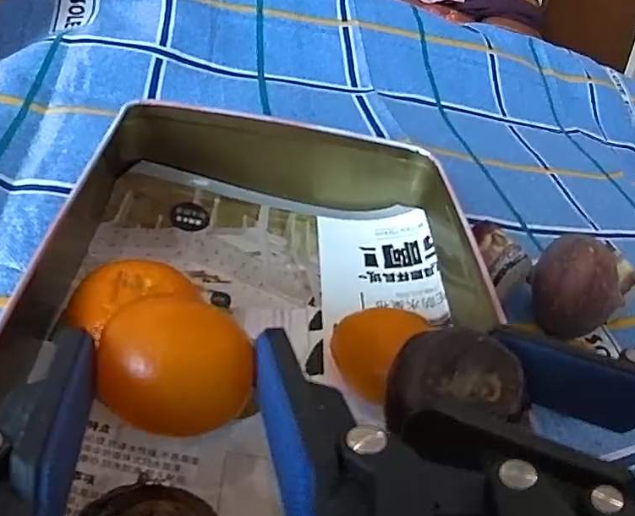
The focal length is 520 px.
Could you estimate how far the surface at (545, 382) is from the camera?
The surface at (545, 382) sits about 5.1 inches away.
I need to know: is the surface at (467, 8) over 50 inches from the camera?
yes
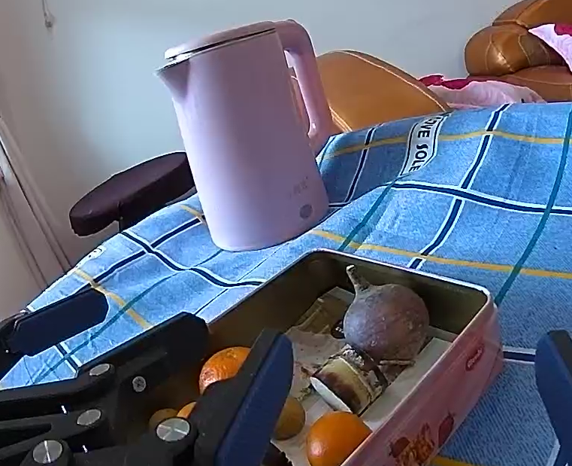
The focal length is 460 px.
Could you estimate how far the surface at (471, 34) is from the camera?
The surface at (471, 34) sits about 91.5 inches away.
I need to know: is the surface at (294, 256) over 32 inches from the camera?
no
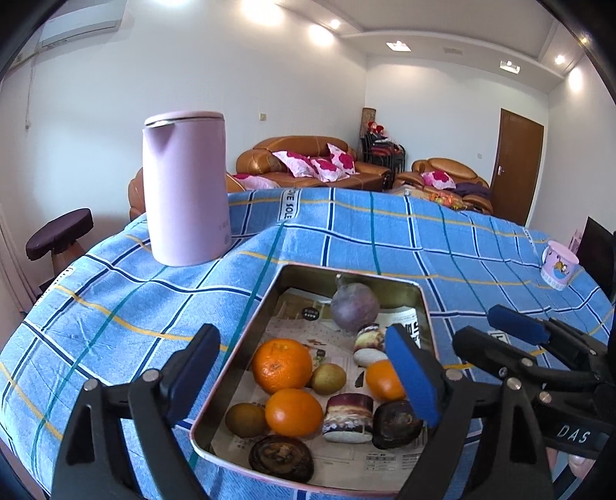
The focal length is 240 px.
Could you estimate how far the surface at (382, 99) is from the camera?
The surface at (382, 99) sits about 135.8 inches away.
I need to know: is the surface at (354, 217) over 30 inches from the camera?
no
